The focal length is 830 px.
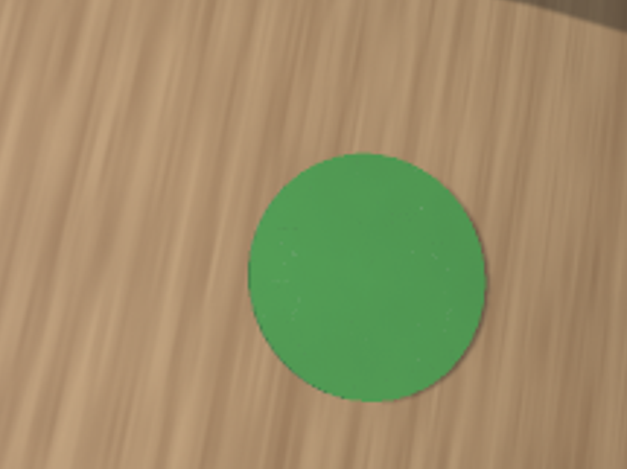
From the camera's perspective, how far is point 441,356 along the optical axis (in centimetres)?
31.4

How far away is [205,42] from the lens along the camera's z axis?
310 mm

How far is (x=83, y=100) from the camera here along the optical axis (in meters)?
0.295

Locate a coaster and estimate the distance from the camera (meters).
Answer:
(365, 278), 0.310 meters

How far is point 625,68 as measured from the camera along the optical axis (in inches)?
14.28

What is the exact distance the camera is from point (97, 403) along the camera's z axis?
0.281 metres
